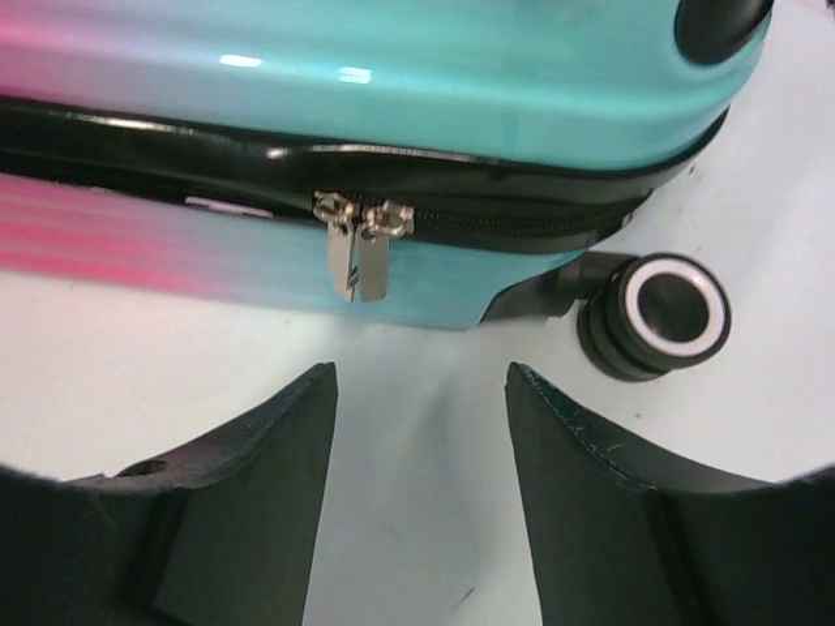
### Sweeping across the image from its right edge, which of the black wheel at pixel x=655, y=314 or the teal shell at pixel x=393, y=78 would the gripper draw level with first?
The black wheel.

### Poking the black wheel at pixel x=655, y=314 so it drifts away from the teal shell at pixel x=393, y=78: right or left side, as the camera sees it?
Left.

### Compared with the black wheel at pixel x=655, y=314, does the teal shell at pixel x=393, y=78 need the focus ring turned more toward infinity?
No.

